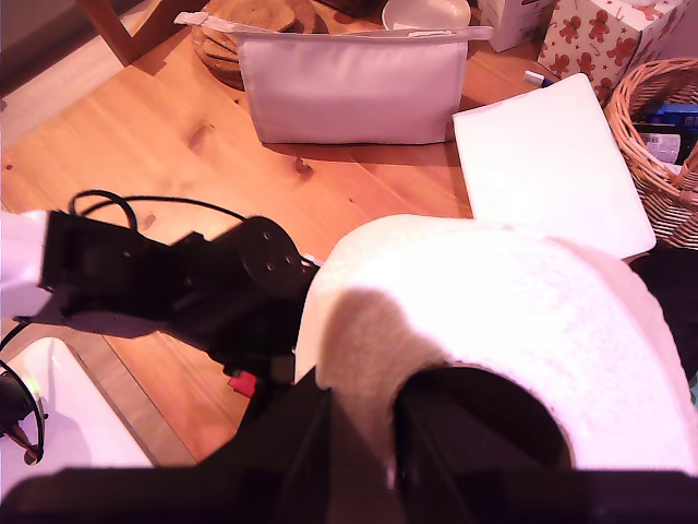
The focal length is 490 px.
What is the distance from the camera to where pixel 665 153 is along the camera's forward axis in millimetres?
538

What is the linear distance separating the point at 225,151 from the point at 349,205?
200 mm

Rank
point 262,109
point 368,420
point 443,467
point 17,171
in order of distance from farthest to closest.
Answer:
1. point 17,171
2. point 262,109
3. point 368,420
4. point 443,467

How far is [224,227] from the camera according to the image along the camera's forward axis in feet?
2.054

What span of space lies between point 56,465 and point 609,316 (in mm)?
571

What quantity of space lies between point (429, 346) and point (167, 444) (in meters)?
0.489

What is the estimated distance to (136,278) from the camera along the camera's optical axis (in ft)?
0.991

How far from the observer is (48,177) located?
68.7cm

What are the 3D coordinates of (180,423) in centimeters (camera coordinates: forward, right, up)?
(51.2, -18.2, -16.3)

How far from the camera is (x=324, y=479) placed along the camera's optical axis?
10.4 centimetres

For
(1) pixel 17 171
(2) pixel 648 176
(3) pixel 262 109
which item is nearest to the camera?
(2) pixel 648 176

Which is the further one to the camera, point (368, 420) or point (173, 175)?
point (173, 175)

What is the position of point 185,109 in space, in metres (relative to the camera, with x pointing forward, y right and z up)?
(0.720, -0.248, 0.225)

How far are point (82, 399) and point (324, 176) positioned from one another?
37.8 cm

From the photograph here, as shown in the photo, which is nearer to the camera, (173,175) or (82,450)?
(82,450)

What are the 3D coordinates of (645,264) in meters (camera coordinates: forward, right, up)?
(0.507, 0.295, 0.000)

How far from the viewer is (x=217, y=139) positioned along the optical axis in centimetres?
69.1

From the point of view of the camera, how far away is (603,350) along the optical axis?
0.302 feet

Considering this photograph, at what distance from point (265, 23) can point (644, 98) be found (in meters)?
0.500

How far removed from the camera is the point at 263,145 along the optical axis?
67.8 cm

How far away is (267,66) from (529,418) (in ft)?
1.875

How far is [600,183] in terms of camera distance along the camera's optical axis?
48.6cm
